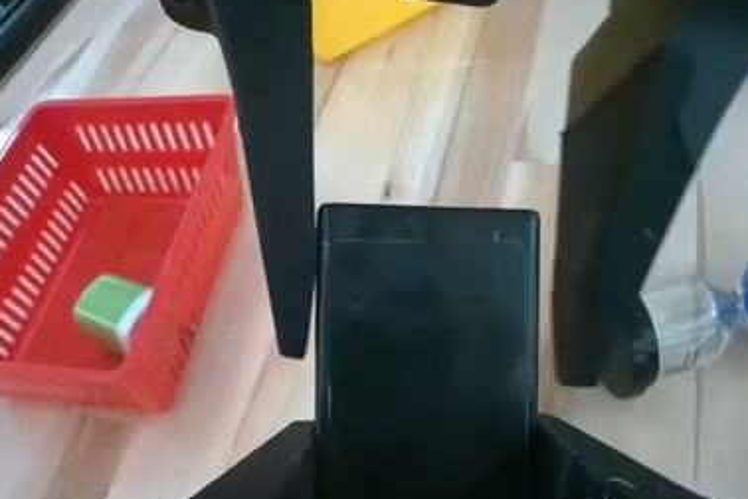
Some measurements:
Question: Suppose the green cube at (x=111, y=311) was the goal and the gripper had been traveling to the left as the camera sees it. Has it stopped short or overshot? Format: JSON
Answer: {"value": "stopped short"}

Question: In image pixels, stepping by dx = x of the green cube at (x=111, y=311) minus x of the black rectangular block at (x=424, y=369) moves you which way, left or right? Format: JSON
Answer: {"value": "left"}

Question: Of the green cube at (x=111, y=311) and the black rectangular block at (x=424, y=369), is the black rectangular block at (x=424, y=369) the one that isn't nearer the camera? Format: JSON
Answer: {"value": "no"}

